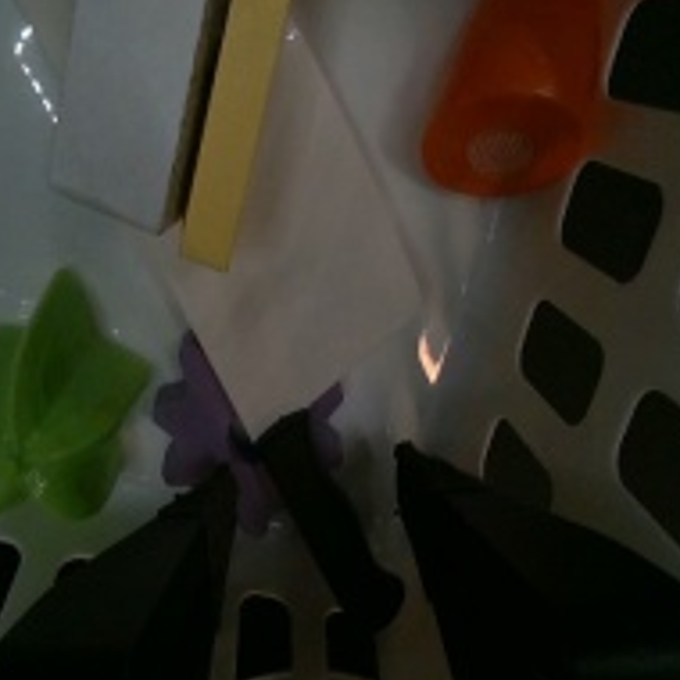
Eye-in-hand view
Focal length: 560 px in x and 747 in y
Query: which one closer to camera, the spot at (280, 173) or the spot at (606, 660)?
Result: The spot at (606, 660).
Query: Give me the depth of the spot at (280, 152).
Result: Roughly 13.4 cm.
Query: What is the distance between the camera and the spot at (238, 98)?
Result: Roughly 10.9 cm.
